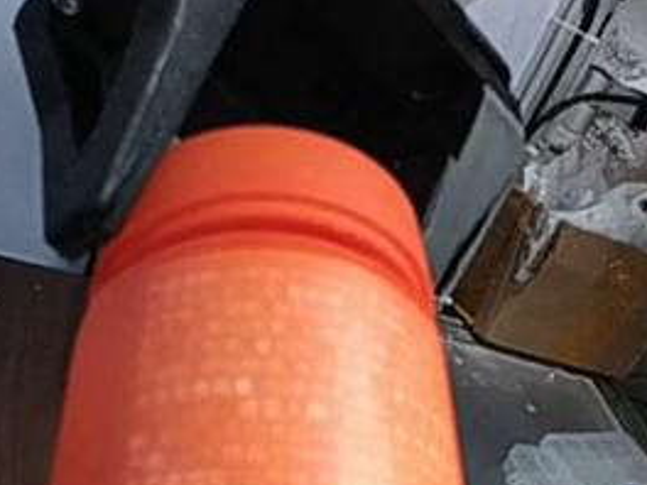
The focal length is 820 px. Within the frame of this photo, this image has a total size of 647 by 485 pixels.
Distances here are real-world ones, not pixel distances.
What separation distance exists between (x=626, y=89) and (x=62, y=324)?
527 millimetres

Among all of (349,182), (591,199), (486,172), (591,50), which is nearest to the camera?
(349,182)

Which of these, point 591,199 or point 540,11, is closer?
point 540,11

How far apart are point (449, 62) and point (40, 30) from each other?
85mm

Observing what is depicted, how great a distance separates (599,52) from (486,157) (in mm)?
590

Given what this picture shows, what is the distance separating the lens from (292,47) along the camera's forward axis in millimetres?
179

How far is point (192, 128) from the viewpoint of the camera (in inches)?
7.24

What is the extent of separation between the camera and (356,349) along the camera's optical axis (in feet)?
0.294

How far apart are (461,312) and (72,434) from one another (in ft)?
2.592

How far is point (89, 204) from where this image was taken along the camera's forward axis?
11.1cm

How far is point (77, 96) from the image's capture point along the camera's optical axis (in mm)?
146

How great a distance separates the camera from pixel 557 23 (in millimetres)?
694

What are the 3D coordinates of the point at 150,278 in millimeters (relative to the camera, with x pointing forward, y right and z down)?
(98, -21, 4)

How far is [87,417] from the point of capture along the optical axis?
0.286 feet

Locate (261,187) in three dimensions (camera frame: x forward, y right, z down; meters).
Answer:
(0.104, -0.008, -0.007)

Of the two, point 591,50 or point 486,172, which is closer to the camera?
point 486,172

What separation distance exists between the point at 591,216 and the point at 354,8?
0.685 meters

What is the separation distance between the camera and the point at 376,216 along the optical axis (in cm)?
10.7

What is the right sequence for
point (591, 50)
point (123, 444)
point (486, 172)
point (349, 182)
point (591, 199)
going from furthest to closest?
point (591, 199)
point (591, 50)
point (486, 172)
point (349, 182)
point (123, 444)

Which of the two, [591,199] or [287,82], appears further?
[591,199]

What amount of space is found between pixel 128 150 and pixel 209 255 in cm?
2.7

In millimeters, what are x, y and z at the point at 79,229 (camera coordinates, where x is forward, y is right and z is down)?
(113, -34, -2)

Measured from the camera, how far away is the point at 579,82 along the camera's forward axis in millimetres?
710
